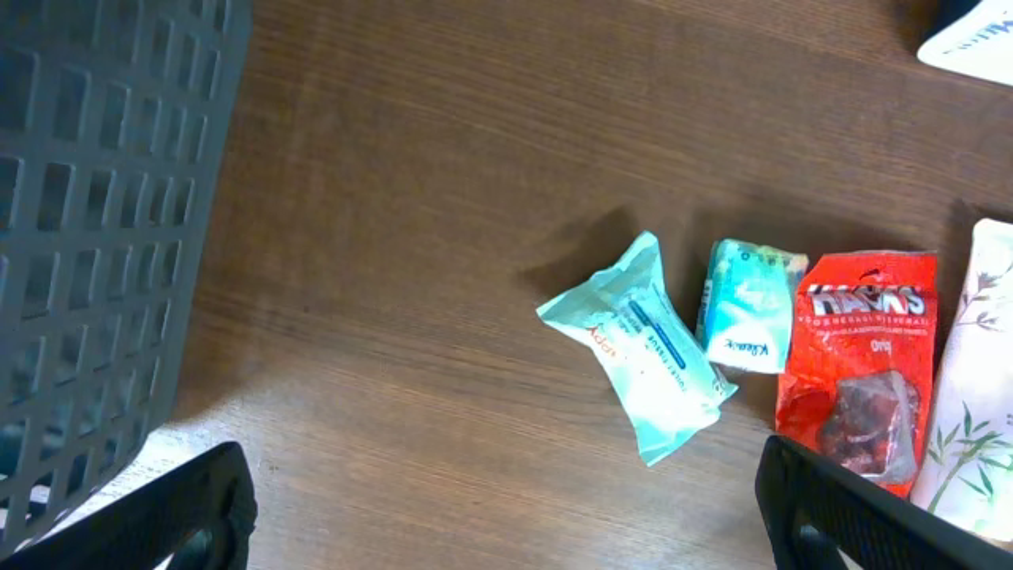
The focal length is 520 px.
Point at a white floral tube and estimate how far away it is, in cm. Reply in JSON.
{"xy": [961, 490], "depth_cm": 30.6}
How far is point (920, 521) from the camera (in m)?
0.064
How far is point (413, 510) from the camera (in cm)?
36.4
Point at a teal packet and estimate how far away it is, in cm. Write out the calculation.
Location: (613, 314)
Edges: (595, 273), (705, 426)
Size in the image = √((705 − 595)² + (426 − 273)²) = 188 px
Actual size ≈ 11.4 cm
Distance = focal length × actual size ÷ size in the image = 520 × 11.4 ÷ 188 = 31.5 cm
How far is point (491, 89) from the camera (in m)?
0.333
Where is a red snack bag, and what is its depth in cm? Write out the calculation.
Location: (857, 379)
Edges: (787, 363), (932, 376)
Size in the image = √((932 − 787)² + (376 − 363)²) = 146 px
Actual size ≈ 9.0 cm
Distance = focal length × actual size ÷ size in the image = 520 × 9.0 ÷ 146 = 32.1 cm
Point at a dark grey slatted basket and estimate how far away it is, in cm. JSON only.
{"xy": [121, 68], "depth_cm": 21.7}
